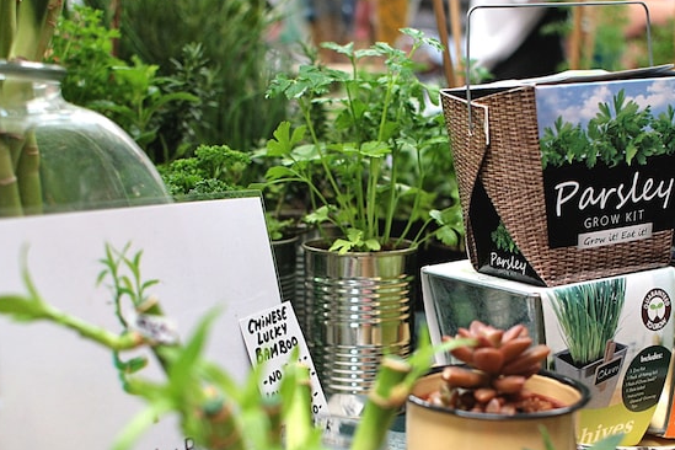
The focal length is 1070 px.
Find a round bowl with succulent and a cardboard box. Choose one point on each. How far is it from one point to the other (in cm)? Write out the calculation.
Round bowl with succulent: pixel (489, 424), depth ≈ 62.3 cm
Cardboard box: pixel (569, 312), depth ≈ 77.1 cm
Gap in the image plane ≈ 9.2 cm
Depth gap = 77.1 - 62.3 = 14.8 cm
Straight-line distance = √(gap in the image plane² + depth gap²) = √(9.2² + 14.8²) = 17.4 cm
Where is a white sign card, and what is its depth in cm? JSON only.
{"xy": [80, 382], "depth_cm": 64.2}
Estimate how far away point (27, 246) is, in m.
0.610
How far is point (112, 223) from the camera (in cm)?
66.7
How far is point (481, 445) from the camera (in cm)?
62.5
